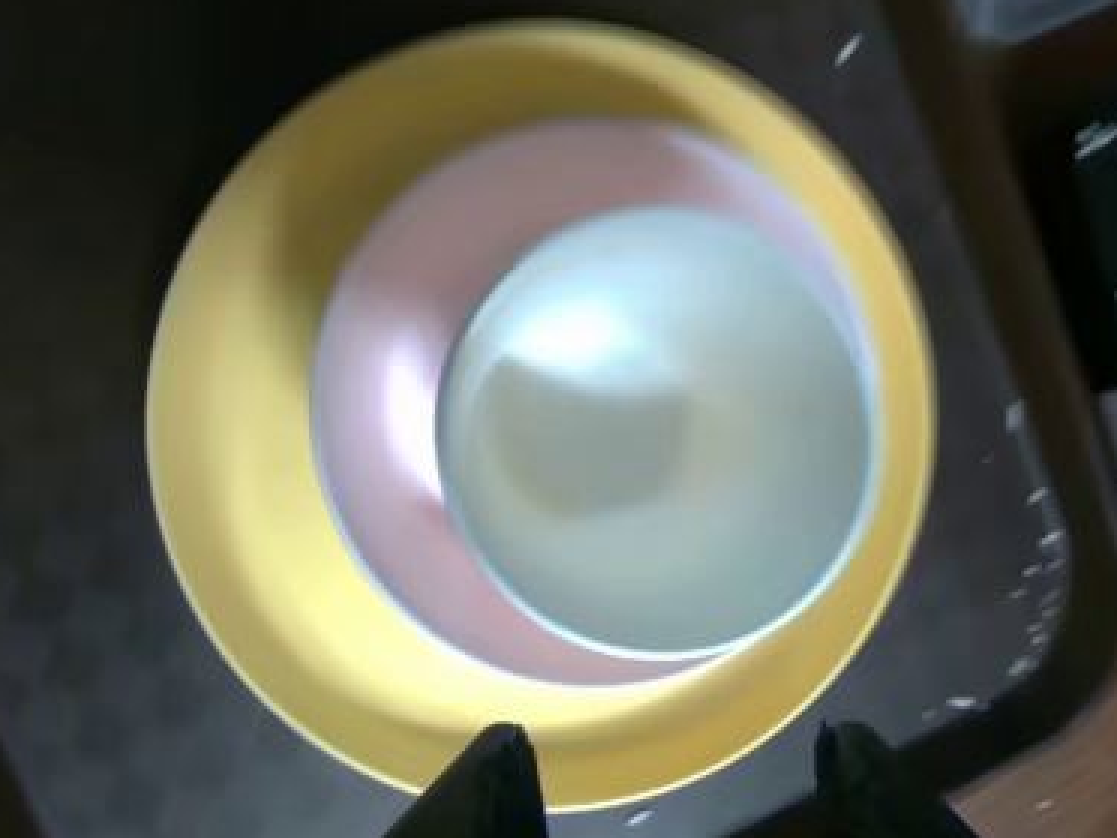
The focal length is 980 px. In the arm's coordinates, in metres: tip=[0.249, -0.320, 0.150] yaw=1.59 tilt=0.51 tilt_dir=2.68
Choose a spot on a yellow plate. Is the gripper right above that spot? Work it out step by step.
Yellow plate: at (388, 698)
Where the gripper would land: (516, 572)
Gap right in the picture ≈ -0.029 m
Gap up in the picture ≈ -0.033 m
Picture right, in the arm's axes = (cos(yaw), sin(yaw)) = (cos(1.59), sin(1.59)) = (-0.019, 1.000)
Picture up, in the arm's axes = (-sin(yaw), cos(yaw)) = (-1.000, -0.019)
Move = gap right · picture right + gap up · picture up = -0.029 · (-0.019, 1.000) + (-0.033) · (-1.000, -0.019) = (0.034, -0.028) m
Goal = tip + move = (0.249, -0.320) + (0.034, -0.028) = (0.283, -0.348) m
Distance to move = √(0.034² + (-0.028)²) = 0.044 m
Lined up (within 0.02 m)? 0.044 ≥ 0.02, so no
